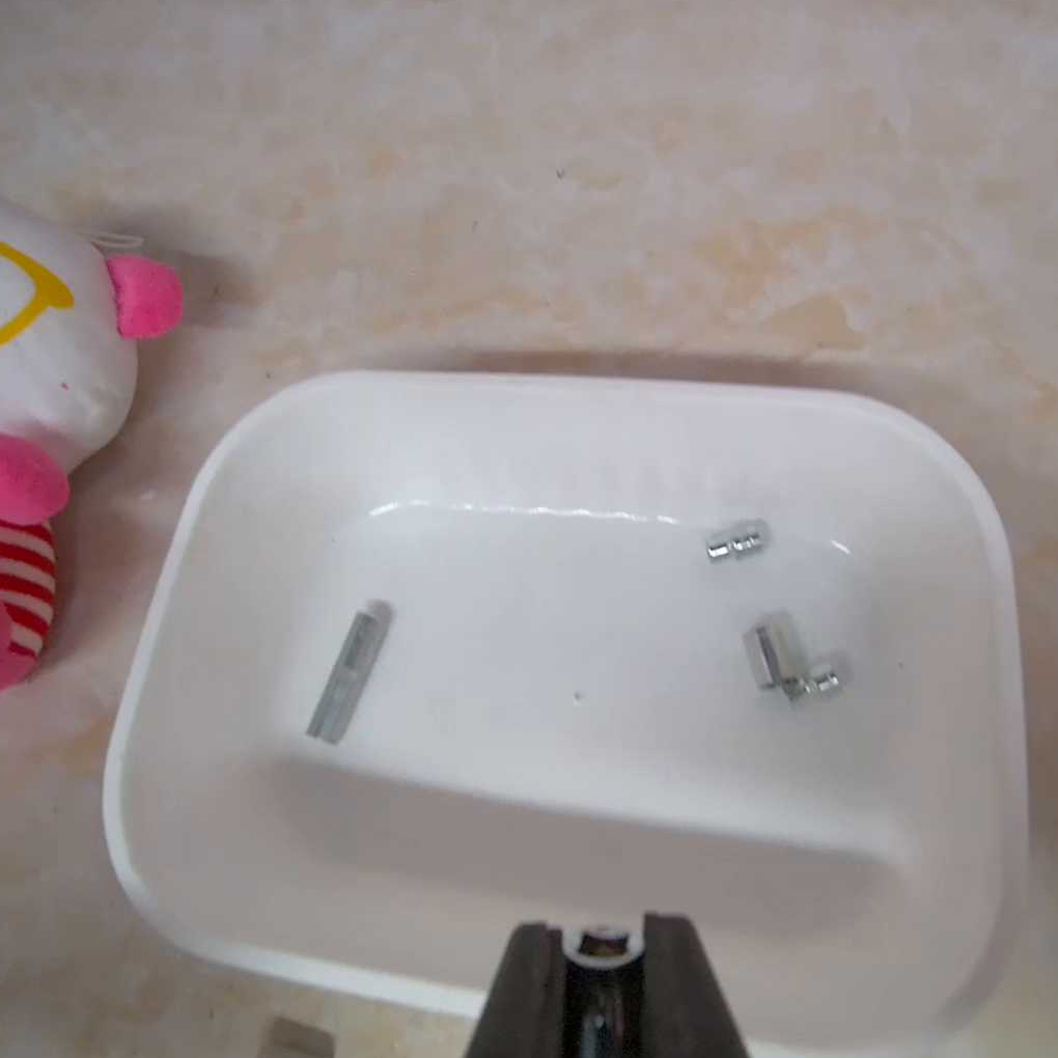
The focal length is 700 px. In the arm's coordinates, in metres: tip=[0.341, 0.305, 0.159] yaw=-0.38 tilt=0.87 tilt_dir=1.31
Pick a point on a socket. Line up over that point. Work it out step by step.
Socket: pixel (597, 1057)
Going straight down, the gripper lands at: (599, 977)
Offset right in the image ≈ 0.002 m
Offset up in the image ≈ -0.006 m
Image right, in the arm's axes = (cos(yaw), sin(yaw)) = (cos(-0.38), sin(-0.38)) = (0.929, -0.371)
Image up, in the arm's axes = (-sin(yaw), cos(yaw)) = (0.371, 0.929)
Move = offset right × image right + offset up × image up = 0.002 × (0.929, -0.371) + (-0.006) × (0.371, 0.929) = (0.000, -0.006) m
Target = tip + move = (0.341, 0.305) + (0.000, -0.006) = (0.341, 0.299) m
Length of the move = √(0.000² + (-0.006)²) = 0.006 m
Lined up to begin with (within 0.02 m)? 0.006 < 0.02, so yes
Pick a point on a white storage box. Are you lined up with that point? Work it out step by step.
White storage box: pixel (564, 394)
Going straight down, the gripper lands at: (599, 977)
Offset right in the image ≈ -0.022 m
Offset up in the image ≈ 0.147 m
Image right, in the arm's axes = (cos(yaw), sin(yaw)) = (cos(-0.38), sin(-0.38)) = (0.929, -0.371)
Image up, in the arm's axes = (-sin(yaw), cos(yaw)) = (0.371, 0.929)
Move = offset right × image right + offset up × image up = -0.022 × (0.929, -0.371) + 0.147 × (0.371, 0.929) = (0.034, 0.145) m
Target = tip + move = (0.341, 0.305) + (0.034, 0.145) = (0.375, 0.450) m
Length of the move = √(0.034² + 0.145²) = 0.149 m
Lined up (within 0.02 m)? 0.149 ≥ 0.02, so no
